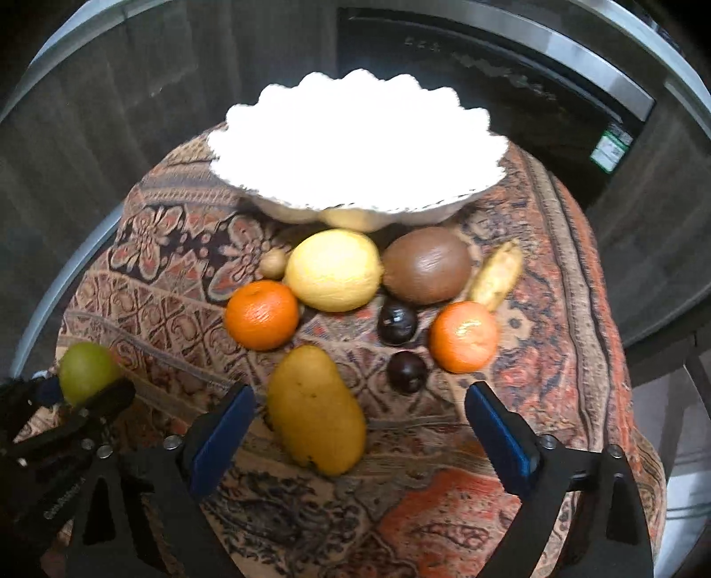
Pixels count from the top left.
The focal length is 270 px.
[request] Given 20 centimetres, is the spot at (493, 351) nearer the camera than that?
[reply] yes
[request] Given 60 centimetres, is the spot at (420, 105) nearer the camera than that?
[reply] yes
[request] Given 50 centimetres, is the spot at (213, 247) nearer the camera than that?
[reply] yes
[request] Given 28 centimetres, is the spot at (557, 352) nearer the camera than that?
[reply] yes
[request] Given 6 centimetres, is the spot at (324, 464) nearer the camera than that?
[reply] no
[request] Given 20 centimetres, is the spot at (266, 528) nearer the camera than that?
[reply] yes
